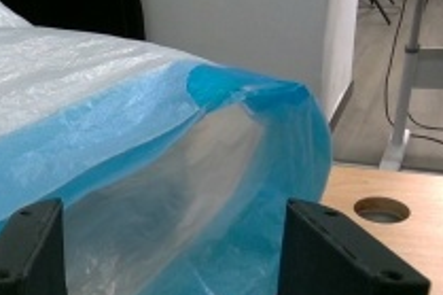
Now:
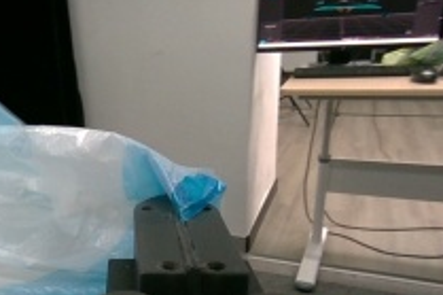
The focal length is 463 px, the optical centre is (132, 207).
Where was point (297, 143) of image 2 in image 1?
[376, 43]
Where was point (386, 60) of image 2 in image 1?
out of view
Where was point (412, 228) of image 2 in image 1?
out of view
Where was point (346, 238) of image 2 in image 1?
[433, 141]
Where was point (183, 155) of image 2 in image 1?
[250, 55]
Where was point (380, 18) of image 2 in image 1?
out of view
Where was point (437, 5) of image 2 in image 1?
out of view
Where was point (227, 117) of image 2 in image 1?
[301, 8]
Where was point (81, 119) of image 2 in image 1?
[141, 23]
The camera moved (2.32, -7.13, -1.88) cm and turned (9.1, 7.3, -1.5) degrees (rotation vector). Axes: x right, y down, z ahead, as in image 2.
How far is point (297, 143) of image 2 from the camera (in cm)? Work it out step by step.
Same point in image 1: (376, 43)
Lens distortion: small
Corrected for the turn = (376, 43) rotated by (-9.1, -7.3, 1.5) degrees = (300, 134)
Parallax in y = 134 − 143 = -9 px, too small to triangulate
Depth by eye ≈ 332.4 cm
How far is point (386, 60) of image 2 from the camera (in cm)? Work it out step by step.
Same point in image 1: out of view, so can't triangulate
Depth by eye ≈ 160.0 cm
